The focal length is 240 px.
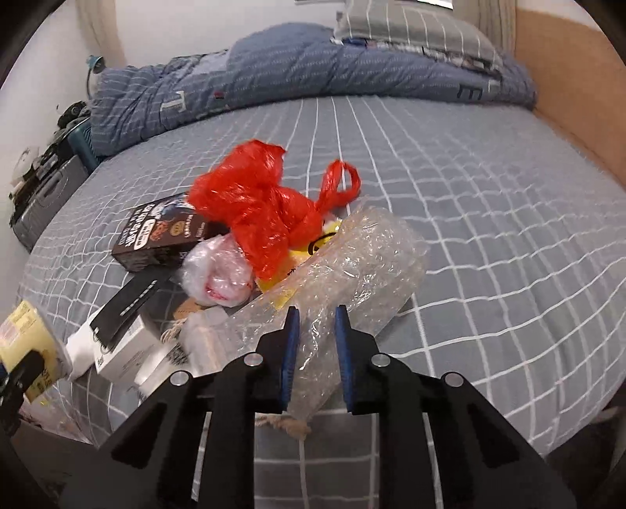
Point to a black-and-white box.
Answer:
(121,313)

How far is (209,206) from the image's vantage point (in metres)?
0.18

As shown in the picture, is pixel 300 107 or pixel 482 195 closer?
pixel 482 195

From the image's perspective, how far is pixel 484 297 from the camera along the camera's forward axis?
187mm

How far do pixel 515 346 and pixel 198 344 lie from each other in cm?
26.4

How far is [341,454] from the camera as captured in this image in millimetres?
120

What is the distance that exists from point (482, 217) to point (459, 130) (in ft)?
1.14

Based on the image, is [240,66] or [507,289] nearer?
[507,289]

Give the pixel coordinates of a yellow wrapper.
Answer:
[328, 234]

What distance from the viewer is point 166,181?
40.9 cm

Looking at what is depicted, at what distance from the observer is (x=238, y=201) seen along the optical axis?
0.17 m

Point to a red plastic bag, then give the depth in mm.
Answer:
[258, 211], 178 mm

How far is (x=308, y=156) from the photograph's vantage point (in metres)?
0.39

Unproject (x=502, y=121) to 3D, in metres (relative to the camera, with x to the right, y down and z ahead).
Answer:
(0.613, -0.447, 0.536)

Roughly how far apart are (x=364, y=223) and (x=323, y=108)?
605mm

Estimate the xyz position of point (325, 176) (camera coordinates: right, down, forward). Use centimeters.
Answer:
(0.6, -8.0, 23.6)

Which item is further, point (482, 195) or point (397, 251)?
point (482, 195)

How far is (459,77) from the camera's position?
0.57 metres

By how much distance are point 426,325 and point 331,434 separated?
0.366 feet

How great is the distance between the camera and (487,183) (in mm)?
290
